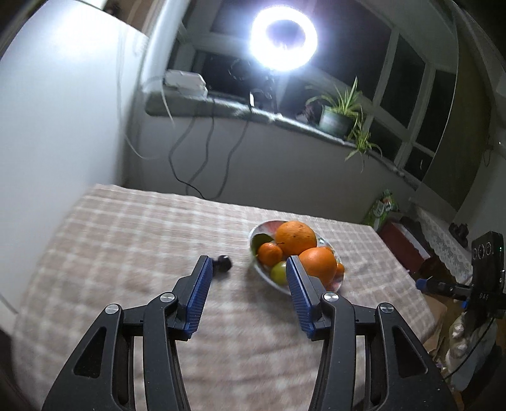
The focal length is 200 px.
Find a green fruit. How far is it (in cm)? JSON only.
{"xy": [278, 273], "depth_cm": 25.5}
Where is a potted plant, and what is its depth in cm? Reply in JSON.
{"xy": [340, 117], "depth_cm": 68.1}
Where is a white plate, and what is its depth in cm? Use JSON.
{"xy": [268, 227], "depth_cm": 36.0}
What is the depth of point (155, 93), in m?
0.487
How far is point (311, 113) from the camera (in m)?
1.263
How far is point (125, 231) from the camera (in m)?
0.279
